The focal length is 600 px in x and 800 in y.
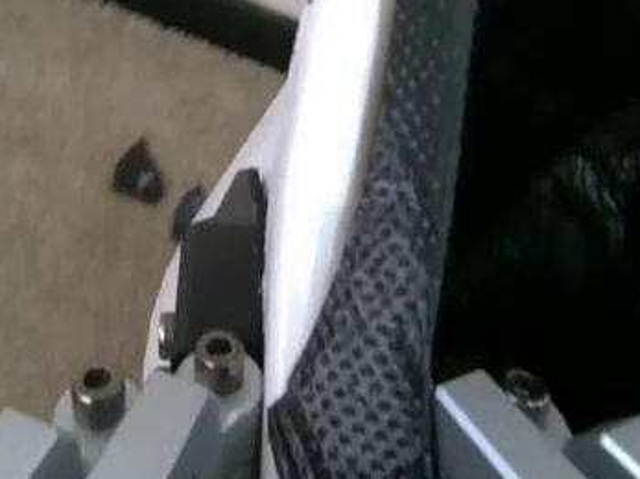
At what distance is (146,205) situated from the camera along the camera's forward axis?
1.588 ft

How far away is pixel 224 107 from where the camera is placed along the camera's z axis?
22.34 inches

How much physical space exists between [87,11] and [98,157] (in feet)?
0.388

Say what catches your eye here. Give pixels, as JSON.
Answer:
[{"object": "trash bin", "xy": [340, 129]}]

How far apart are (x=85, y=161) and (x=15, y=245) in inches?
3.27

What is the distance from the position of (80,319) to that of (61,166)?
3.94 inches

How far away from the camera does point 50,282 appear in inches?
16.36

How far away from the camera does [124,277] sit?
450 mm

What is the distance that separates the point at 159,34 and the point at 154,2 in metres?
0.024

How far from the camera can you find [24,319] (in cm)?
39.6

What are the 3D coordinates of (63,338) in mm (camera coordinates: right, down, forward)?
(-184, 54, 408)

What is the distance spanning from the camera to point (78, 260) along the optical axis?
17.07 inches

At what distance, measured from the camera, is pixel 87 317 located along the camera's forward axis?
42.3 centimetres

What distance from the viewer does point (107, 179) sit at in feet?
1.549

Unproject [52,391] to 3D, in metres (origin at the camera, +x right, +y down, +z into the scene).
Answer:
(-0.184, 0.080, 0.390)
